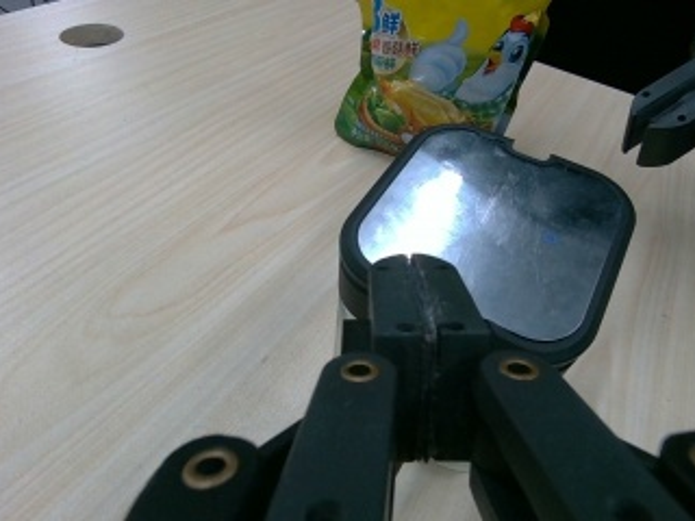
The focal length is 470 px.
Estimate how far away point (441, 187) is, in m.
0.148
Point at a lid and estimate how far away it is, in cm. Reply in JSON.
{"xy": [522, 218], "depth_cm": 13.6}
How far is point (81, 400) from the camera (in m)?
0.185
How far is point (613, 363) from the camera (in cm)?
22.5
